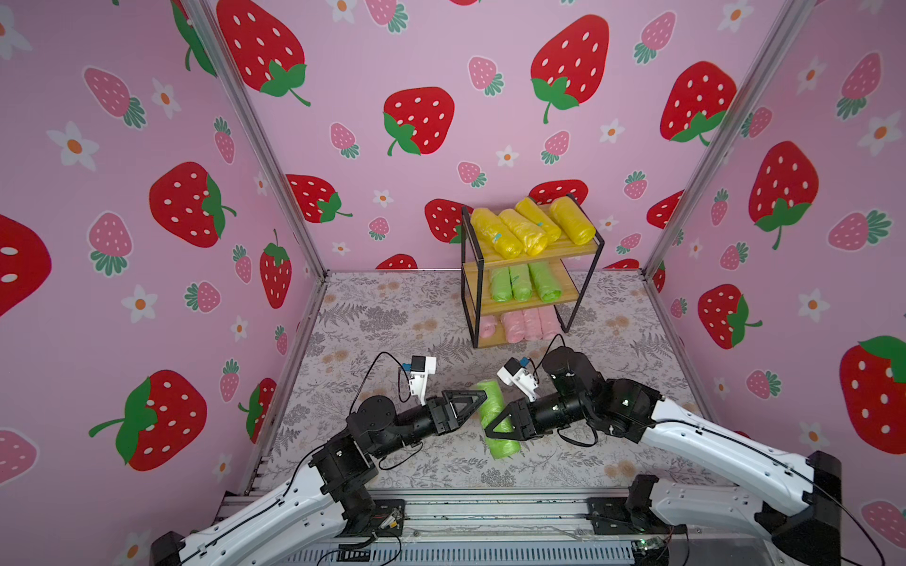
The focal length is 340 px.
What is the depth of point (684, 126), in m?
0.892
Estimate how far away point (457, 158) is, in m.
0.958
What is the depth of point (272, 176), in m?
0.945
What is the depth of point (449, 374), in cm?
98.1
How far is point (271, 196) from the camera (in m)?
0.976
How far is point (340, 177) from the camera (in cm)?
98.2
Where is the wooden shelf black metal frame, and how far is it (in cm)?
(526, 299), 91.4 cm
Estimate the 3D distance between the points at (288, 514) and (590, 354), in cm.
82.8
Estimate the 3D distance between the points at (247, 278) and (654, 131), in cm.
111.5
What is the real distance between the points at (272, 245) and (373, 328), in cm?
36.9
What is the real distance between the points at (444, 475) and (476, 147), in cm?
84.1
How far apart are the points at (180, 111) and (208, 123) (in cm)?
9.9
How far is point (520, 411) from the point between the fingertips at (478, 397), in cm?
8.6
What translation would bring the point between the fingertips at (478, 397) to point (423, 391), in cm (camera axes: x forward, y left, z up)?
-3.7, 9.7, 2.1
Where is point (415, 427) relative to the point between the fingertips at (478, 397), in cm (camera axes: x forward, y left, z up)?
-6.5, 10.8, -3.2
